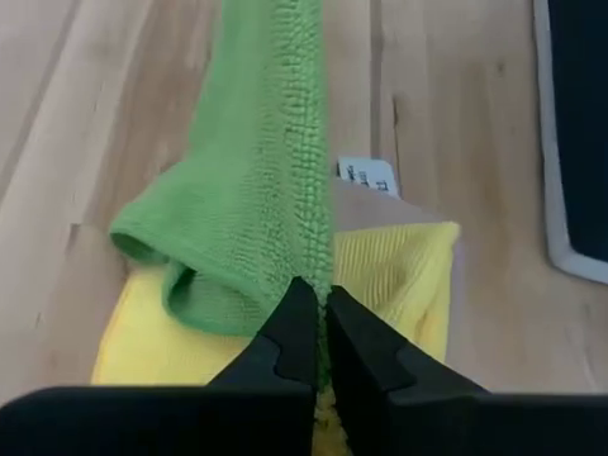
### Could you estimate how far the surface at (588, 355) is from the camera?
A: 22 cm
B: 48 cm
A: 22 cm

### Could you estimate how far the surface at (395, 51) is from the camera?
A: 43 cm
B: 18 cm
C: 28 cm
C: 28 cm

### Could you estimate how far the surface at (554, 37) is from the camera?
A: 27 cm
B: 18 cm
A: 27 cm

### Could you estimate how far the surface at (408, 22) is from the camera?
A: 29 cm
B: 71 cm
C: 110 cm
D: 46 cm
A: 29 cm

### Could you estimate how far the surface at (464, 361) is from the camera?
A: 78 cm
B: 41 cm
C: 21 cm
C: 21 cm

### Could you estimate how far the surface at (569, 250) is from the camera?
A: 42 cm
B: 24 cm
B: 24 cm

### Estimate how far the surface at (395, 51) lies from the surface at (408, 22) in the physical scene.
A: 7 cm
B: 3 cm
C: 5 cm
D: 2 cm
B: 3 cm

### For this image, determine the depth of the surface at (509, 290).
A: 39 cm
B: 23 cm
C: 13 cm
B: 23 cm

